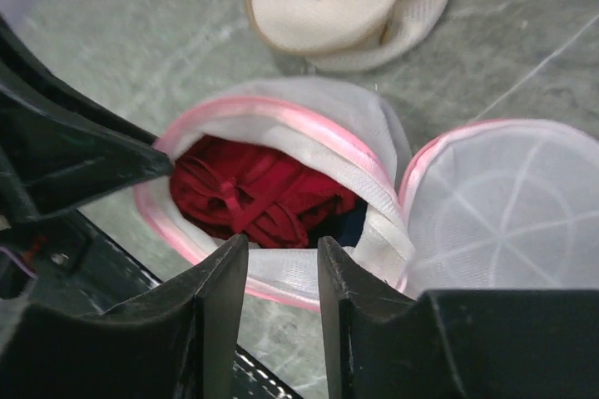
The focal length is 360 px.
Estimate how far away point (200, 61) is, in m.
0.404
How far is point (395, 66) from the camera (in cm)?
31.6
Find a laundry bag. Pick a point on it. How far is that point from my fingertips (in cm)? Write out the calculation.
Where the fingertips would meet: at (282, 243), depth ≈ 14.9 cm
Laundry bag: at (350, 35), depth ≈ 29.8 cm
Ahead = object depth - fingertip depth = 29.8 - 14.9 = 14.9 cm
Right of the fingertips ≈ 5.0 cm
Down from the fingertips ≈ -15.3 cm
Straight-line distance = sqrt(ahead^2 + right^2 + down^2) = sqrt(14.9^2 + 5.0^2 + (-15.3)^2) = 21.9 cm
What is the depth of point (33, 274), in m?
0.429
